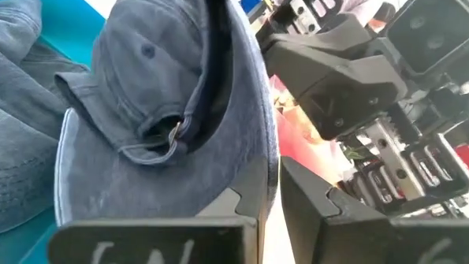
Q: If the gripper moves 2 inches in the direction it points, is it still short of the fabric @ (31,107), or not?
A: yes
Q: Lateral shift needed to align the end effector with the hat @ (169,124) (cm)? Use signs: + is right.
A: -5.9
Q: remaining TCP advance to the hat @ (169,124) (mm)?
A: 47
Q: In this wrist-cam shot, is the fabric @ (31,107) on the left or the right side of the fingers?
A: left
